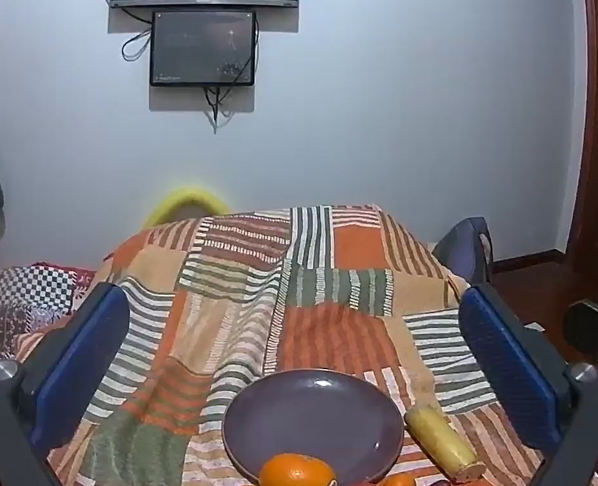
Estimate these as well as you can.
What is the true 3D distance from the striped orange bedspread at x=326, y=292 to the spot at pixel x=444, y=410? A rough figure will do.
13 inches

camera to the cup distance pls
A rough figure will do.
not in the image

Point to an empty purple plate.
x=312, y=421

